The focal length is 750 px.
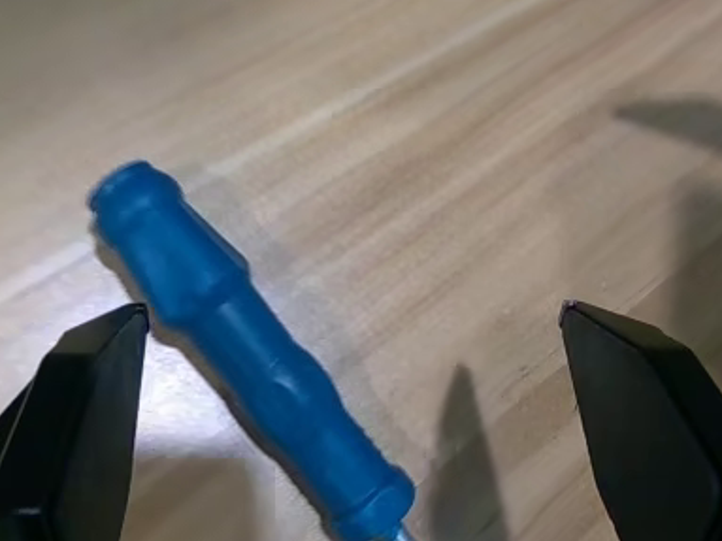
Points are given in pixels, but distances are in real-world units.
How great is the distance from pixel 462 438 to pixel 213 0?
0.440 ft

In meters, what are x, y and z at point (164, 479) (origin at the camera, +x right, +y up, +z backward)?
(-0.045, -0.048, -0.168)

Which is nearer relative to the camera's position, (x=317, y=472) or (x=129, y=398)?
(x=129, y=398)

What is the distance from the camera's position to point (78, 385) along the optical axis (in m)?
0.092

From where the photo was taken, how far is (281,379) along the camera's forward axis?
16.0 centimetres

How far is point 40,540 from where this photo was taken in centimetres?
7.5

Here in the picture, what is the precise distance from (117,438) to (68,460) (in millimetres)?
24

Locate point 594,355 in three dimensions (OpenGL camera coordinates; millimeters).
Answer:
(37, -14, -119)

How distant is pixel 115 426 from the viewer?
0.338 feet

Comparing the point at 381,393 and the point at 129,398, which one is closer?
the point at 129,398

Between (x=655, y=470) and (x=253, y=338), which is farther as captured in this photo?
(x=253, y=338)

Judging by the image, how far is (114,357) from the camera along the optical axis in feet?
0.345

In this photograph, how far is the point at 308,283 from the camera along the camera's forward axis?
187 mm

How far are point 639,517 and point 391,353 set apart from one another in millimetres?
91

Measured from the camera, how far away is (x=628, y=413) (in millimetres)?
107

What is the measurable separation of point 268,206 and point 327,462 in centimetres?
6.8

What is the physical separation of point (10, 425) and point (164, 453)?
0.086 m

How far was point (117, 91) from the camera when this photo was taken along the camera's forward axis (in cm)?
19.0

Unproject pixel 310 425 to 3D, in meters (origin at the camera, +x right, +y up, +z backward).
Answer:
(-0.011, -0.033, -0.159)

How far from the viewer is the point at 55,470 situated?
0.078m
